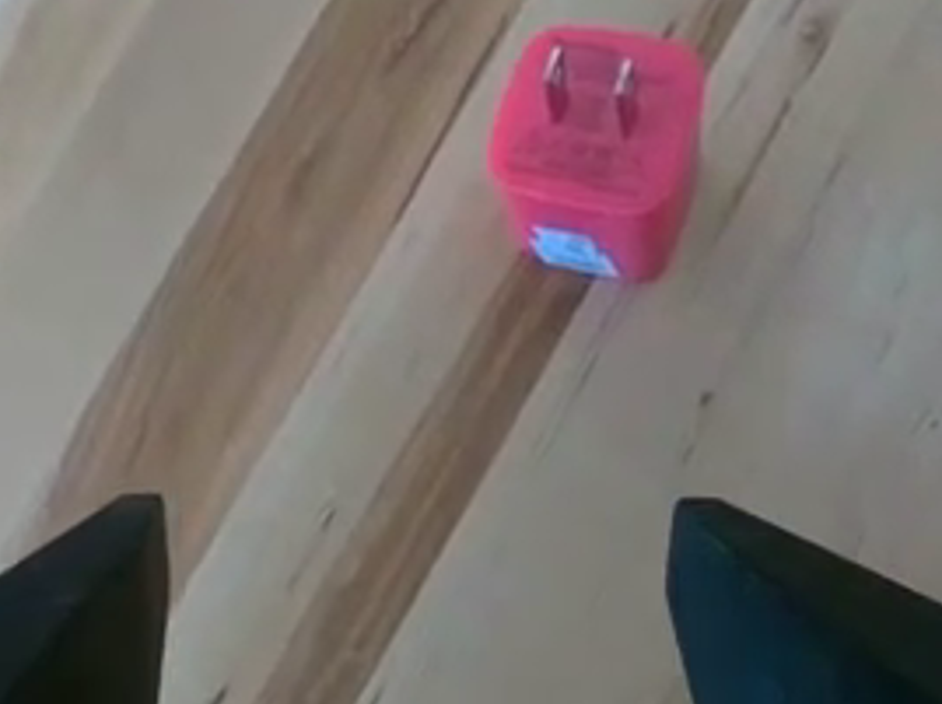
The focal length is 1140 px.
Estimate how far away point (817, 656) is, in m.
0.077
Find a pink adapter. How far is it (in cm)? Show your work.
Location: (597, 155)
Endpoints: (574, 273), (611, 30)
Size in the image = sqrt((611 - 574)^2 + (273 - 30)^2) = 246 px
Real size: about 4.7 cm
Distance from the camera = focal length * real size / size in the image = 1140 * 4.7 / 246 = 21.8 cm
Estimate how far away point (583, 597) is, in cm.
21.8
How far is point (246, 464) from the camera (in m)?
0.246
